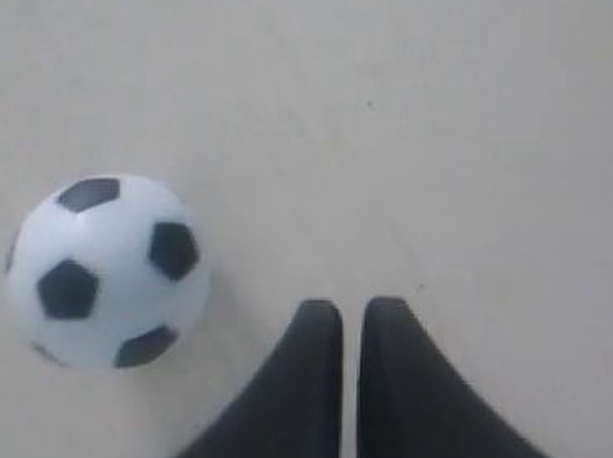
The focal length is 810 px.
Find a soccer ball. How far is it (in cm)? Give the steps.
Location: (106, 260)
Edges: (5, 271), (207, 271)
Apparent span = 207 − 5 = 202 px
Physical span ≈ 3.3 cm
Depth = focal length × physical span ÷ apparent span = 810 × 3.3 ÷ 202 = 13.2 cm
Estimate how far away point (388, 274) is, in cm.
15.9
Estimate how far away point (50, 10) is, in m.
0.163
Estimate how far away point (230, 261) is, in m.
0.162
